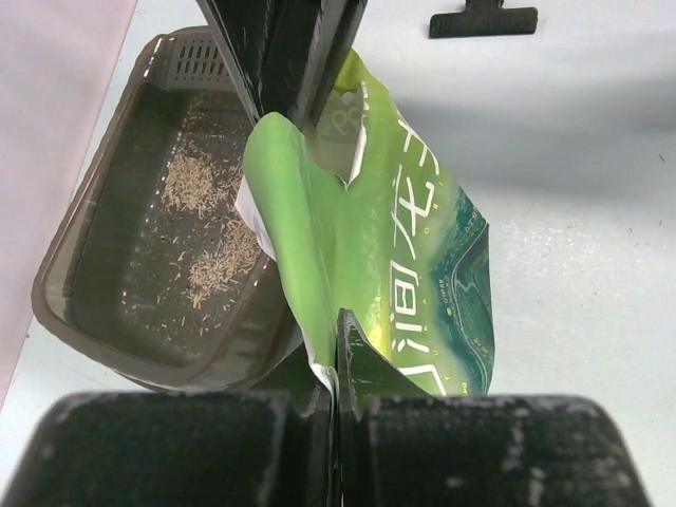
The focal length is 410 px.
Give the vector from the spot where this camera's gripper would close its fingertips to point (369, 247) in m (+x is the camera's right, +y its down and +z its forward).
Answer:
(0.013, -0.022, 0.025)

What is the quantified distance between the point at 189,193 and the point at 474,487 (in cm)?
49.2

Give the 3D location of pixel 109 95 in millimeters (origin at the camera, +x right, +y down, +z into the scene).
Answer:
(-313, -218, 551)

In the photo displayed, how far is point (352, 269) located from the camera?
0.538ft

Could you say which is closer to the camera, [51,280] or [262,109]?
[262,109]

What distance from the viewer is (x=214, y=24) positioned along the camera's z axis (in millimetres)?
173

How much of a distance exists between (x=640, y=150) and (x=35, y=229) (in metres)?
0.66

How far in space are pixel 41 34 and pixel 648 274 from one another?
67.2cm

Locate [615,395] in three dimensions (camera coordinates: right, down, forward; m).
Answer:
(0.217, 0.110, 0.323)

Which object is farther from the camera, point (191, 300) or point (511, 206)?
point (191, 300)

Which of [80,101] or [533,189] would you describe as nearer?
[533,189]

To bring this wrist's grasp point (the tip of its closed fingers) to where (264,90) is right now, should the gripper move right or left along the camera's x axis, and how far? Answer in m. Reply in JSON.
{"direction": "left", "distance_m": 0.032}

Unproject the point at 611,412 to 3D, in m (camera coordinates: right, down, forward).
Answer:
(0.212, 0.123, 0.322)

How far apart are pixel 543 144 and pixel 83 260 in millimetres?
464

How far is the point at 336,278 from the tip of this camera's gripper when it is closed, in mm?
12

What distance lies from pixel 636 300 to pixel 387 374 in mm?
335

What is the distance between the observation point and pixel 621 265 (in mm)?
338

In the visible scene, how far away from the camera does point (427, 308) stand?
0.734 feet

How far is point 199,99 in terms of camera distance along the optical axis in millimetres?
476

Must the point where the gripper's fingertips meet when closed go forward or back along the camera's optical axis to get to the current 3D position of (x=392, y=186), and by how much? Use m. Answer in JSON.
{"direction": "forward", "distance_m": 0.050}

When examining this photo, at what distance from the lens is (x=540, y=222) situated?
0.36 m

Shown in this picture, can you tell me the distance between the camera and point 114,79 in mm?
552

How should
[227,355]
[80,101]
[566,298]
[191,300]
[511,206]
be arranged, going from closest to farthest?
[227,355] → [566,298] → [511,206] → [191,300] → [80,101]

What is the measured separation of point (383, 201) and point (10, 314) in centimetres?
54.2

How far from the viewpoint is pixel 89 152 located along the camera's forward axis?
1.801ft

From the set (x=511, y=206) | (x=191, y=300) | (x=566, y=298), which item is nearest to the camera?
(x=566, y=298)

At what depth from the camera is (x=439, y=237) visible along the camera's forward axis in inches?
9.56
